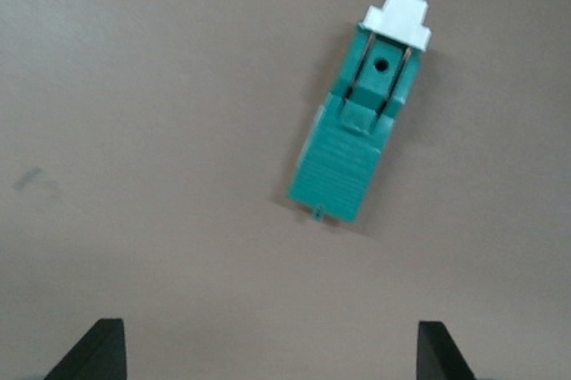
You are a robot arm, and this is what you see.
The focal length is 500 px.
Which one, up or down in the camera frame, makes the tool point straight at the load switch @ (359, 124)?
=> Up.
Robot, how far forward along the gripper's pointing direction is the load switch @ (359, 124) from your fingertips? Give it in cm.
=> 13.6 cm.
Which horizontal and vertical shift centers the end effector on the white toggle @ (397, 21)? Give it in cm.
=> 6.4 cm to the right / 13.1 cm up.
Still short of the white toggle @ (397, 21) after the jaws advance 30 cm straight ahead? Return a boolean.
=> False
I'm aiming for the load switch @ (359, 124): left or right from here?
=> Right.
